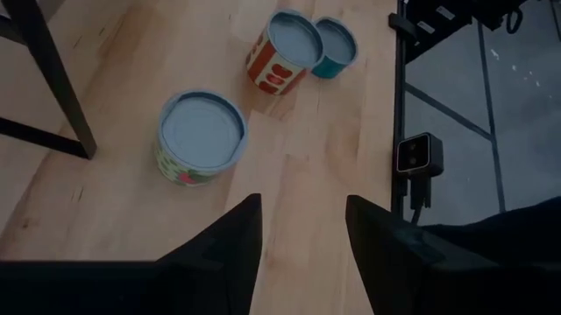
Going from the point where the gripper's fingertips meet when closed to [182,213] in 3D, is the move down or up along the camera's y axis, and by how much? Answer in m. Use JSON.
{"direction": "down", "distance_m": 0.025}

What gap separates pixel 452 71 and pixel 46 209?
2.649 metres

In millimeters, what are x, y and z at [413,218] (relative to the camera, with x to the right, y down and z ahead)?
(151, 67, 326)

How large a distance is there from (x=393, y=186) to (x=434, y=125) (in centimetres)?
180.7

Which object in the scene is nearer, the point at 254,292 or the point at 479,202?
the point at 254,292

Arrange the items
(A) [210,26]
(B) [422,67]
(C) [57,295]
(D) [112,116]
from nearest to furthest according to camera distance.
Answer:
(C) [57,295], (D) [112,116], (A) [210,26], (B) [422,67]

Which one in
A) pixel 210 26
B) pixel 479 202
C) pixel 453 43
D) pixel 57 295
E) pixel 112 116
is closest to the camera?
pixel 57 295

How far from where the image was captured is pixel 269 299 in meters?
0.248

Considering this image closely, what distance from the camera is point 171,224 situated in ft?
0.753

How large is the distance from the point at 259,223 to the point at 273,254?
0.183 m

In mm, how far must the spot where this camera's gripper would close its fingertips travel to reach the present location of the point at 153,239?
163

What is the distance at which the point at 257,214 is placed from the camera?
88 mm

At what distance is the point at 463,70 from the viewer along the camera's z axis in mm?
2326

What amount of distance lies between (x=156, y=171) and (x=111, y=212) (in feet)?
0.148

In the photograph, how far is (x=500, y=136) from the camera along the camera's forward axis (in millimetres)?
2308

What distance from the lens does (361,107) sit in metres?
0.369

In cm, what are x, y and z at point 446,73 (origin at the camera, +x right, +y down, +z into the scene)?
(127.3, -67.8, 218.3)

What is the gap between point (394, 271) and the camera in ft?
0.234

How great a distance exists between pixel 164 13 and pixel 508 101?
317.2cm

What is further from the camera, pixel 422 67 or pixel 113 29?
pixel 422 67

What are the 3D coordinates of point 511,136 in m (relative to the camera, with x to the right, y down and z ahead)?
(1.951, -0.199, 2.391)

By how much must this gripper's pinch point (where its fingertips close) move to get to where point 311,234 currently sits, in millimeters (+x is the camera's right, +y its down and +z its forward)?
(19, 55, 175)

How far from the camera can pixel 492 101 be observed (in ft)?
7.913

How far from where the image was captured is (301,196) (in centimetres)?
29.2

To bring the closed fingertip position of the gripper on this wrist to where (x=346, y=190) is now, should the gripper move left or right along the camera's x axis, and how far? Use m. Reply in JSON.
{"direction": "right", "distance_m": 0.062}

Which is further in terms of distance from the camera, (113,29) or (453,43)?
(453,43)

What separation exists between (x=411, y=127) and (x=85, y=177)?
1.857m
